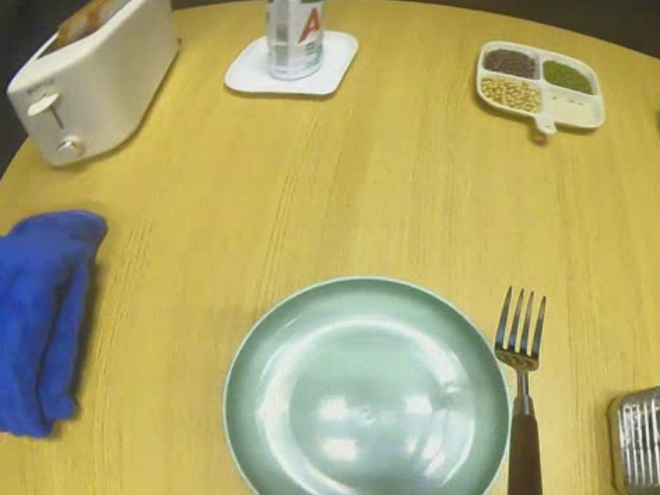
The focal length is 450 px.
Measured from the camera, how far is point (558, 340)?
332 mm

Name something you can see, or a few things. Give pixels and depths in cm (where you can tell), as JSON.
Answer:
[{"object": "divided snack tray", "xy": [540, 85], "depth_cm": 48.6}, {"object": "white toaster", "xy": [95, 79]}, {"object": "fork", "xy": [520, 386]}, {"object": "wooden table", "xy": [410, 204], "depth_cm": 40.9}, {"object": "round green plate", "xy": [284, 414], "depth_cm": 31.1}, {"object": "blue cloth", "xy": [21, 319]}]

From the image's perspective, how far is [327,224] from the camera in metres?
0.404

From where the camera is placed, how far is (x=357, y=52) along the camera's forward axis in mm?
543

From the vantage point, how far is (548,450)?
28.4cm

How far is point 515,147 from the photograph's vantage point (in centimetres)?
44.6

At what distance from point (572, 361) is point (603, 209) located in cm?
19.6

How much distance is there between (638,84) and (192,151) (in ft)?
2.011

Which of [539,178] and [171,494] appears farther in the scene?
[539,178]

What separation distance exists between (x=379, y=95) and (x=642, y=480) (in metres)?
0.507

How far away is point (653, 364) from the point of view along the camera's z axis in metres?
0.311

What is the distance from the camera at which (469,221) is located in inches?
15.63

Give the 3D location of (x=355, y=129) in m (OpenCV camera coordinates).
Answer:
(0.017, -0.141, 0.464)

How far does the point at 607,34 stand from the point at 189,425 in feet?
2.684

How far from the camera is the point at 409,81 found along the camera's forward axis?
0.505 metres

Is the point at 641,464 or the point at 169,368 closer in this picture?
the point at 641,464

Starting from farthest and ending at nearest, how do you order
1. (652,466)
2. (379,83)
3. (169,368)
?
(379,83) > (169,368) > (652,466)

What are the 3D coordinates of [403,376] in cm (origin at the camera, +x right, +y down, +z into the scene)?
(5.2, 10.9, 31.8)
